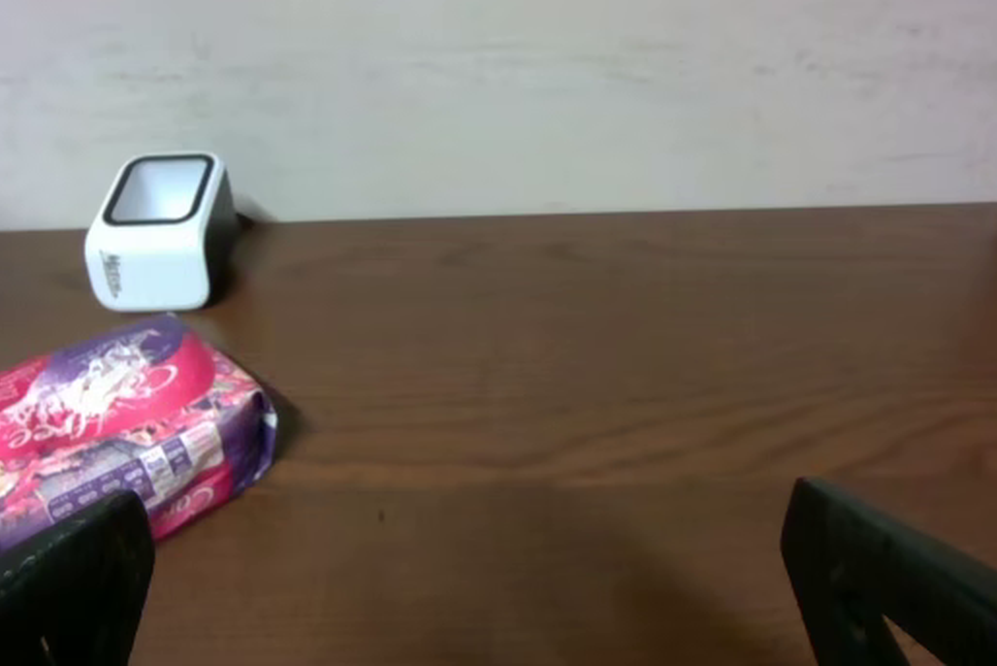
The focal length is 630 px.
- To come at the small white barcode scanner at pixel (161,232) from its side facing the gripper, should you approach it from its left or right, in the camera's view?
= right
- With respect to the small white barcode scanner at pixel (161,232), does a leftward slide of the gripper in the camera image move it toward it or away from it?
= toward it
